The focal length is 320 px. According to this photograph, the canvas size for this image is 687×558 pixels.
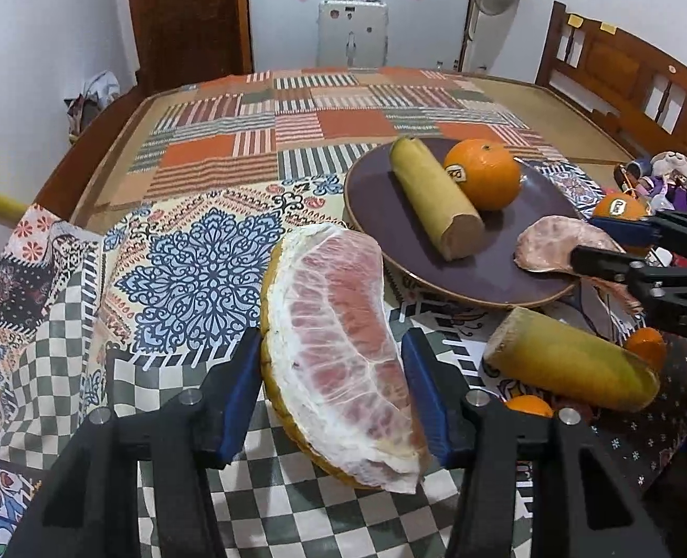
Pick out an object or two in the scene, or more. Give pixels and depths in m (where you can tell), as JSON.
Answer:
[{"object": "stickered orange", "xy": [619, 210]}, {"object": "half banana", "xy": [435, 199], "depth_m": 0.191}, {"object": "wooden chair", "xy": [624, 68]}, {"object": "dark purple plate", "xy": [378, 189], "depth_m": 0.237}, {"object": "peeled pomelo segment", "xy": [551, 244], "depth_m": 0.179}]

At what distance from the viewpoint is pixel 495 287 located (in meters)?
0.18

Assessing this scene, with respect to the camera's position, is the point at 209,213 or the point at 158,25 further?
the point at 158,25

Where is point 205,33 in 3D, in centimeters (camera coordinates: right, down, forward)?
(-104.4, -183.7, 174.9)

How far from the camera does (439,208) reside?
187 millimetres

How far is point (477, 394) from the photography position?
0.08 metres

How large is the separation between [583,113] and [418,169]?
61.26 inches

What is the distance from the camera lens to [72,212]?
0.50m

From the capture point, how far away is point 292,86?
913mm

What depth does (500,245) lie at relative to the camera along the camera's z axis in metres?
0.21

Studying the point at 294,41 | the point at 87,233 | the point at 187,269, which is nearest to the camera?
the point at 187,269

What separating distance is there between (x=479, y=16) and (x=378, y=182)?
2.05 m

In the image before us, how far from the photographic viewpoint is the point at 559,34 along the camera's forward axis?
3.202 feet

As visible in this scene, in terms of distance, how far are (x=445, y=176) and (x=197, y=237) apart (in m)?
0.19

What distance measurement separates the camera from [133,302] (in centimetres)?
17.6

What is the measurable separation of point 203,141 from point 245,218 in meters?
0.58

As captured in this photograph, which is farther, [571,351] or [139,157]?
[139,157]

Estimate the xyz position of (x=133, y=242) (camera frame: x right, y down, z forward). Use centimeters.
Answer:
(-16.6, -2.6, 21.5)
